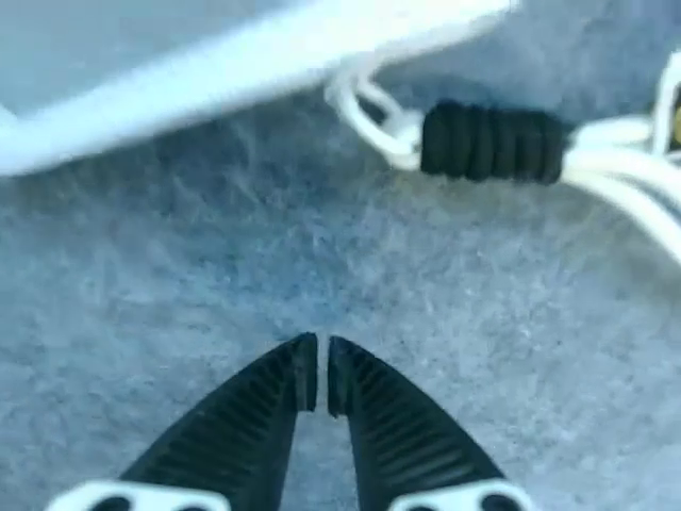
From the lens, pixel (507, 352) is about 5 inches away.
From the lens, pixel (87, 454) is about 6 inches away.
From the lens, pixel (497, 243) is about 5 inches away.
